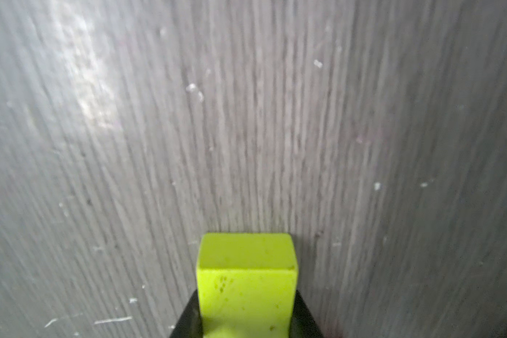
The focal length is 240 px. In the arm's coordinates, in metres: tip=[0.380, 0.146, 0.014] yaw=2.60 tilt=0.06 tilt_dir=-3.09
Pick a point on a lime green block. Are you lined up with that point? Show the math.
Lime green block: pixel (248, 273)
Spot straight below the gripper: (250, 300)
Offset right in the image ≈ -0.001 m
Offset up in the image ≈ 0.031 m
Image right, in the arm's axes = (cos(yaw), sin(yaw)) = (cos(2.60), sin(2.60)) = (-0.857, 0.516)
Image up, in the arm's axes = (-sin(yaw), cos(yaw)) = (-0.516, -0.857)
Move = offset right × image right + offset up × image up = -0.001 × (-0.857, 0.516) + 0.031 × (-0.516, -0.857) = (-0.015, -0.027) m
New position = tip + move = (0.380, 0.146) + (-0.015, -0.027) = (0.365, 0.119) m
Length of the move = √((-0.015)² + (-0.027)²) = 0.031 m
Lined up (within 0.02 m)? 0.031 ≥ 0.02, so no
